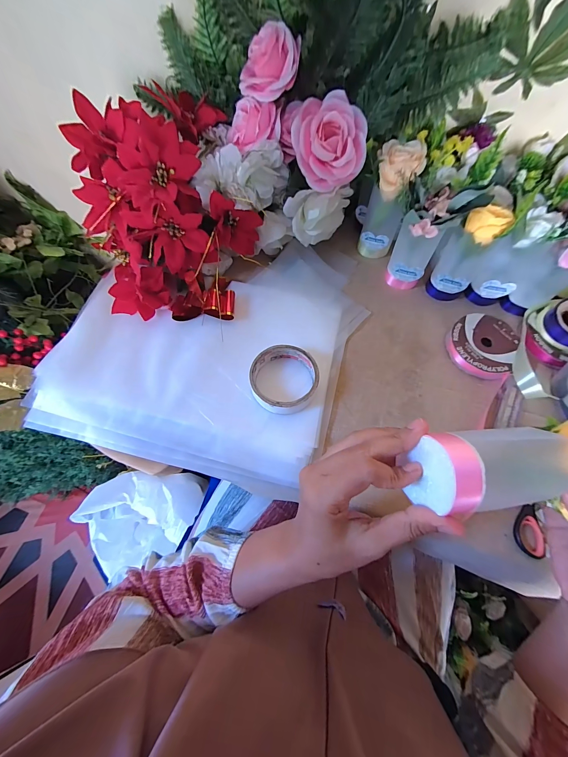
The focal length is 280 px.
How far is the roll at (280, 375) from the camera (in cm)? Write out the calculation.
Edge pixels: (249, 379), (319, 379)
Actual size ≈ 8.9 cm
Apparent size = 319 - 249 = 70 px
Depth = focal length * actual size / apparent size = 280 * 8.9 / 70 = 35.6 cm
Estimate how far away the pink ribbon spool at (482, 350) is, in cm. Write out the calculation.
Edge pixels: (445, 341), (519, 341)
Actual size ≈ 10.4 cm
Apparent size = 519 - 445 = 74 px
Depth = focal length * actual size / apparent size = 280 * 10.4 / 74 = 39.4 cm
